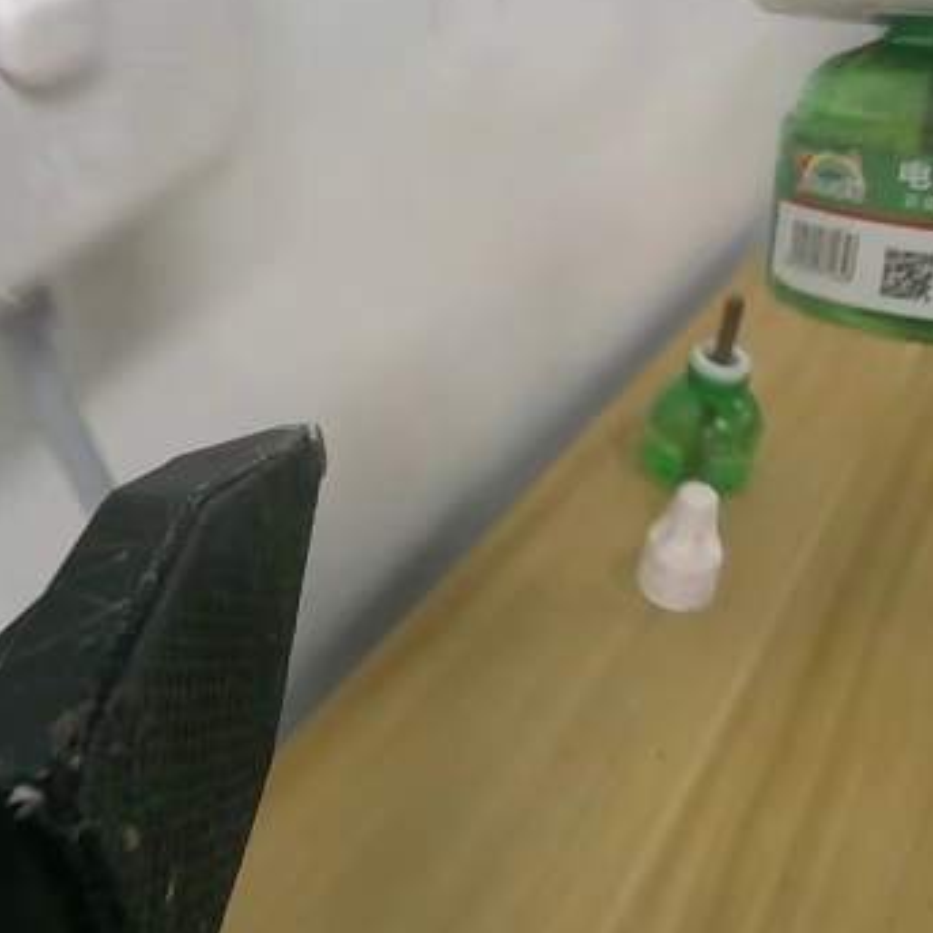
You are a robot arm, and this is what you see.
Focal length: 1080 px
**Question:** Okay, and how long is the small white cap at pixel (684, 550)? Report lengths in cm. Answer in a sentence.
**Answer:** Physically, the small white cap at pixel (684, 550) is about 4.1 cm in length.

**Question:** Does a 5 cm opening suffice to grasp the small white cap at pixel (684, 550) across its width? Yes or no?
**Answer:** Yes

**Question:** camera to the small white cap at pixel (684, 550) distance pls
Report lengths in cm. Answer in a sentence.
**Answer:** The image puts the small white cap at pixel (684, 550) at a depth of 32.2 cm.

